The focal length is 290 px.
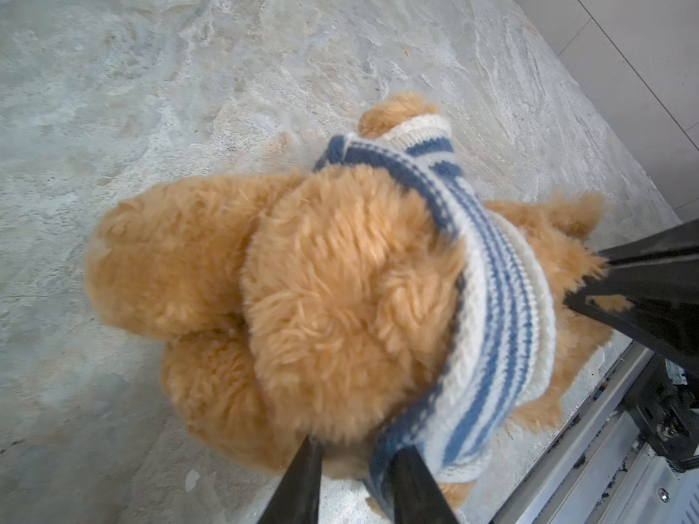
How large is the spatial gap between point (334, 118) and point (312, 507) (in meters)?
0.294

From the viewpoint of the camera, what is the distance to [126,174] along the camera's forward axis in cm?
21.1

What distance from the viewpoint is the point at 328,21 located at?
35.1 centimetres

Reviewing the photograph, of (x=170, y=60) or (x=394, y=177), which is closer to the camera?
(x=394, y=177)

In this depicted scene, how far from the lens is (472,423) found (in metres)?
0.084

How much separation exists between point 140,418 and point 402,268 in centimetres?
16.9

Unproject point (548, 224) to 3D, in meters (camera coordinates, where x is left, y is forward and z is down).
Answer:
(-0.101, 0.148, -0.017)

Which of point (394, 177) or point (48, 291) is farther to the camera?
point (48, 291)

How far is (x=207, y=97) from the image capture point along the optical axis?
0.257m

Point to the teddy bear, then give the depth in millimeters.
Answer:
[336,281], 90 millimeters

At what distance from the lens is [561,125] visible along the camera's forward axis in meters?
0.440

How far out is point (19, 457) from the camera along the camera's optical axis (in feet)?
0.460

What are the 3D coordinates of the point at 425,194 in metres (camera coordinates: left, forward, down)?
(-0.025, 0.096, -0.020)

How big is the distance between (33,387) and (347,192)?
7.52 inches

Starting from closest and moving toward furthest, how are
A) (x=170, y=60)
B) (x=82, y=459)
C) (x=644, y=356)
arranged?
(x=82, y=459), (x=170, y=60), (x=644, y=356)

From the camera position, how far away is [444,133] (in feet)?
0.450

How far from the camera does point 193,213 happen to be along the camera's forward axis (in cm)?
11.4

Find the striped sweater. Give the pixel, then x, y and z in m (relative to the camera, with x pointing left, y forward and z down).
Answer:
(491, 291), at (-0.043, 0.088, 0.009)

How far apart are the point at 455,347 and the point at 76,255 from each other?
0.222 meters
